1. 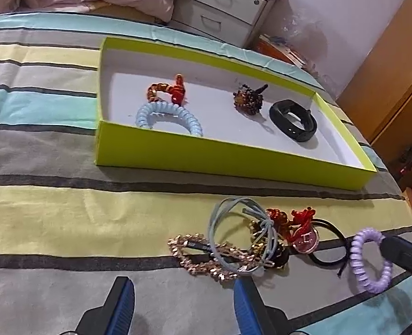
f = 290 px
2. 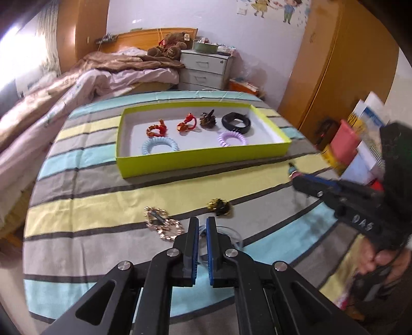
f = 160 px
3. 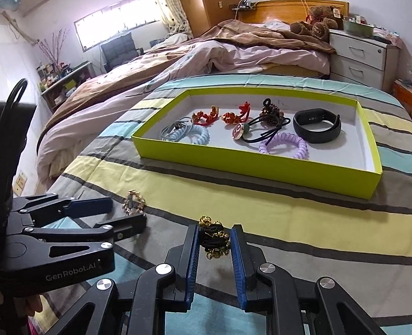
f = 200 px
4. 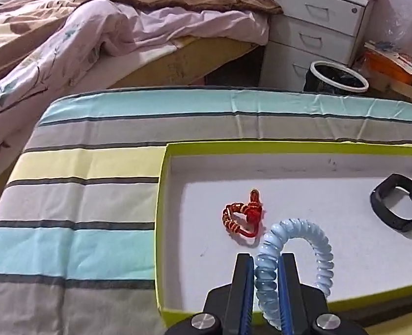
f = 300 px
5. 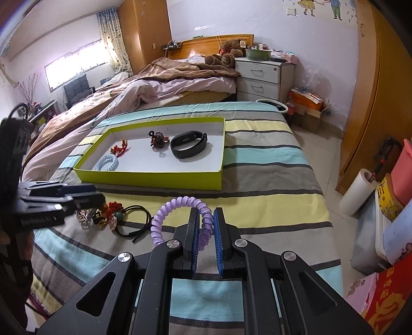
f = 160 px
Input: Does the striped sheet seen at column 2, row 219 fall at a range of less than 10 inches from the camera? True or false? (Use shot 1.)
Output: true
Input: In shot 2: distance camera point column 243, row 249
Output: 6.0 inches
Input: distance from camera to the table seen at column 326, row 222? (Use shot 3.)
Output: 5.3 inches
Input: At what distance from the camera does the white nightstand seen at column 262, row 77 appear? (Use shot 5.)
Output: 38.9 inches
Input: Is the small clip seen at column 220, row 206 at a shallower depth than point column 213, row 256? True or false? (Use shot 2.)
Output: false
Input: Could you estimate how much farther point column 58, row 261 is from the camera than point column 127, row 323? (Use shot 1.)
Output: 1.2 inches
